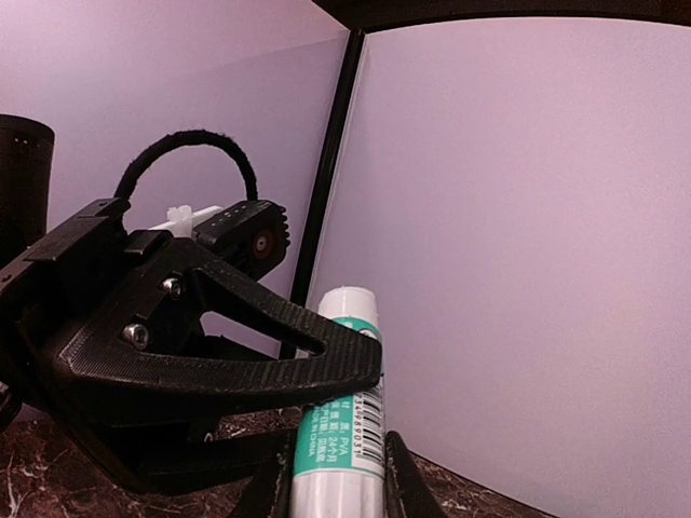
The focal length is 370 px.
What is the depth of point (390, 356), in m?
0.76
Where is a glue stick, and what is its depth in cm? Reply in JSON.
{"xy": [339, 453], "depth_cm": 7.3}
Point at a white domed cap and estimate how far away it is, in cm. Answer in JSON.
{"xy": [349, 301], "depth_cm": 12.1}
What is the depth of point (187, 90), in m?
0.59
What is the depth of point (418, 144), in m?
0.76
